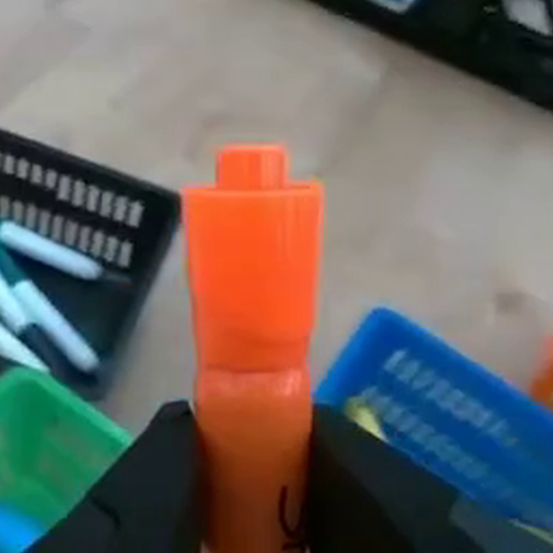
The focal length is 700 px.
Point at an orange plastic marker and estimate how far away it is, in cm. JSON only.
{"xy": [250, 215], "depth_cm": 8.8}
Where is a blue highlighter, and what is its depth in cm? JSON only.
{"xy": [9, 530], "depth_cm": 25.7}
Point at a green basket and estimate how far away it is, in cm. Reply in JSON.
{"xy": [29, 449], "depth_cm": 26.6}
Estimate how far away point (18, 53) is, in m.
0.446
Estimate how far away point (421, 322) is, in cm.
37.4
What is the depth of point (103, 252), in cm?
34.1
